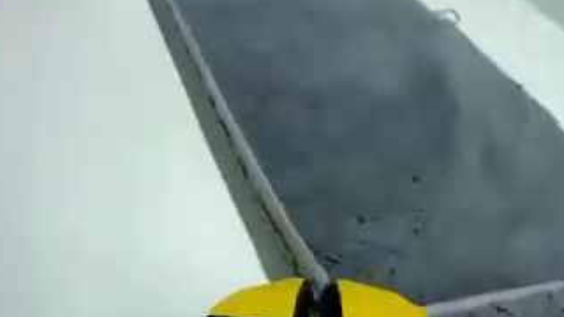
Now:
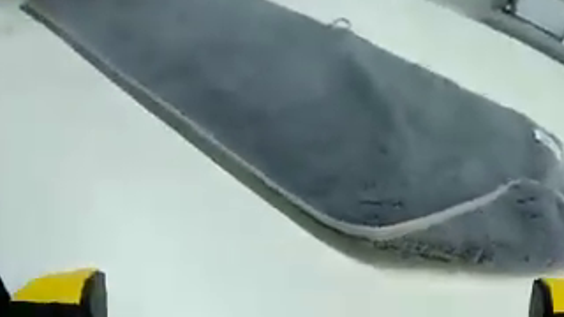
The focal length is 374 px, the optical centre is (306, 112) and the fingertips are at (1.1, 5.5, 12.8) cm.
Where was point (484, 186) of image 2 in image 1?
[527, 273]
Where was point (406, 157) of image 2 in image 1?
[439, 197]
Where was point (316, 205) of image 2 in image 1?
[287, 214]
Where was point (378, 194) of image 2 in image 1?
[373, 231]
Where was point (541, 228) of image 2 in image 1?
out of view
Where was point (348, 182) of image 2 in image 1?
[342, 201]
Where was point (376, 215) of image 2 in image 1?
[354, 256]
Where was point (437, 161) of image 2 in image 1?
[482, 216]
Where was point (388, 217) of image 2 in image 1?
[371, 264]
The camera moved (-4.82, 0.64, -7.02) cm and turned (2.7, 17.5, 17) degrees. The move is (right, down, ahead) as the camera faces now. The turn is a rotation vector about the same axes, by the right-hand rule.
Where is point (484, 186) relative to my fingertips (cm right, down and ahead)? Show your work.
In image 1: (527, 273)
Lens distortion: too large to triangulate
Depth ≈ 26.1 cm
Right of the camera ≈ 13.7 cm
Down from the camera ≈ 5.7 cm
Offset = (right, down, depth) - fingertips = (13.7, 5.7, 26.1) - (1.1, 5.5, 12.8) = (12.6, 0.2, 13.3) cm
Between the fingers? no
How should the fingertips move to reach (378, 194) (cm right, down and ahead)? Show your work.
In image 1: (373, 231)
Lens distortion: small
Without the rotation = (373, 231) rotated by (-2.7, -17.5, -17) degrees = (294, 240)
Shift in x = 294 - 378 = -84 px
Pixels from centre = 294 - 306 = -12 px
Depth = (focal length · move right - pixels from centre · move ahead) / shift = (374 · (-4.82) - (-12) · (-7.02)) / (-84) = (-1802.68 - 84.24) / (-84) = -1886.92 / (-84) = 22.5 cm
Right of the camera ≈ 4.4 cm
Down from the camera ≈ 5.1 cm
Offset = (right, down, depth) - fingertips = (4.4, 5.1, 22.5) - (1.1, 5.5, 12.8) = (3.3, -0.4, 9.7) cm
Between the fingers? no
